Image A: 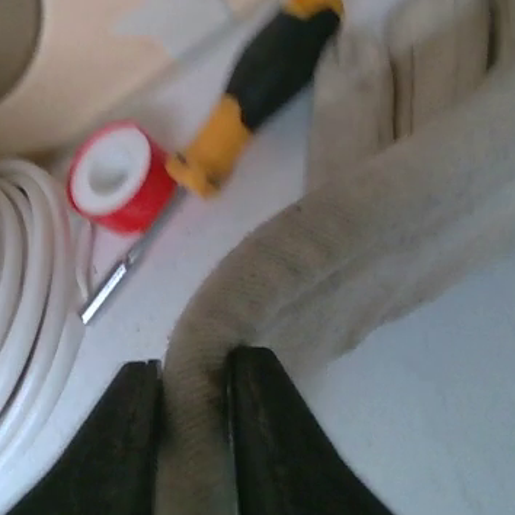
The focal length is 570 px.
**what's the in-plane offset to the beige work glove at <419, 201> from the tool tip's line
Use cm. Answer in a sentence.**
I'd say 5.2 centimeters to the right and 1.2 centimeters up.

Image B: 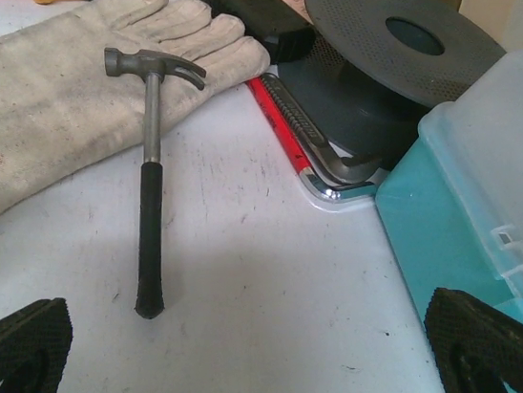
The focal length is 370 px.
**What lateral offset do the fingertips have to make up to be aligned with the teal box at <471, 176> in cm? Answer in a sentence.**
I'd say 11.5 centimeters to the right.

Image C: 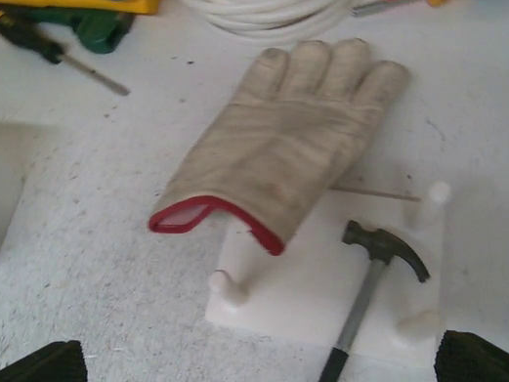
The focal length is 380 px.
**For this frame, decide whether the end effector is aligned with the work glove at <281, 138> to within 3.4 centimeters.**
yes

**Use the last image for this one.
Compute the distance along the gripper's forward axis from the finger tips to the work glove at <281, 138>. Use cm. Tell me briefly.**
18.2 centimeters or so.

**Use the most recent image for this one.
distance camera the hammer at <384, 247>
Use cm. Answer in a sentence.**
I'd estimate 26.3 centimeters.

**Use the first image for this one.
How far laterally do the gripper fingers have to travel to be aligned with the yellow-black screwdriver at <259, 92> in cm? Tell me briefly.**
About 2.9 centimeters to the right.

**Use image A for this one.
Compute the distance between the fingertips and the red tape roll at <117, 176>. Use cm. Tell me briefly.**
About 17.6 centimeters straight-line.

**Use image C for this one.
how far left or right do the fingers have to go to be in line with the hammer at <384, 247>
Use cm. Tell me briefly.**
Something like 9.0 centimeters to the right.

